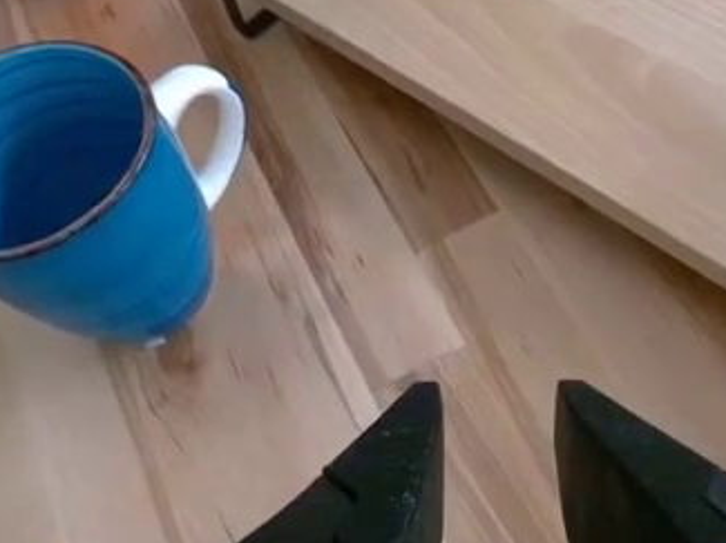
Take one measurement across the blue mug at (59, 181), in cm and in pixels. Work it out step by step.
Real size ≈ 9.3 cm
Endpoints: (28, 312), (92, 47)
Size in the image = √((92 − 28)² + (312 − 47)²) = 273 px
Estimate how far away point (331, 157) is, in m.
0.349
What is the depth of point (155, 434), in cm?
29.4
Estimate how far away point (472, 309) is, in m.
0.309
